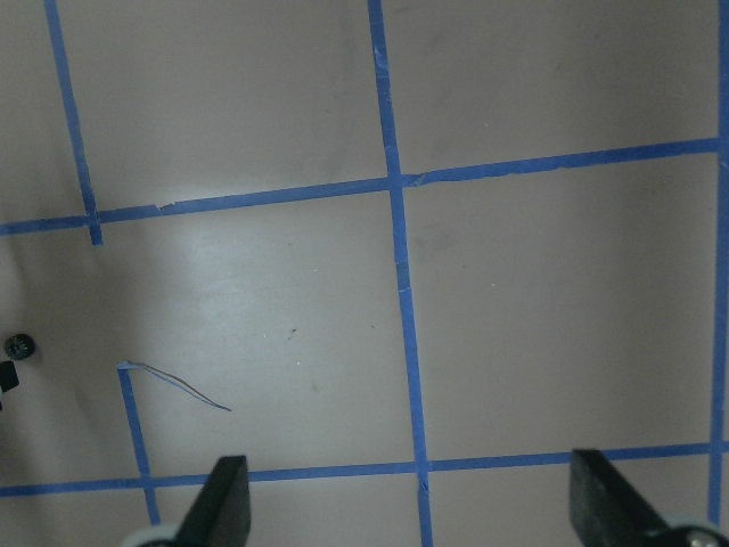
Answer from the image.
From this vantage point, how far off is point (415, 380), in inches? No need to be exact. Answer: The z-distance from the camera to point (415, 380) is 17in.
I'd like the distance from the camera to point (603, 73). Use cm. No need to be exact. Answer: Point (603, 73) has a depth from the camera of 38cm.
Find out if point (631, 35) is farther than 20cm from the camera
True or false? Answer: true
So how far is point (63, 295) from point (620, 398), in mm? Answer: Straight-line distance, point (63, 295) to point (620, 398): 468mm.
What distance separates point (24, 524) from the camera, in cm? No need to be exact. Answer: The range from the camera to point (24, 524) is 50cm.
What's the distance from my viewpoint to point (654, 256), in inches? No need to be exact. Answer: In camera coordinates, point (654, 256) has a depth of 16in.
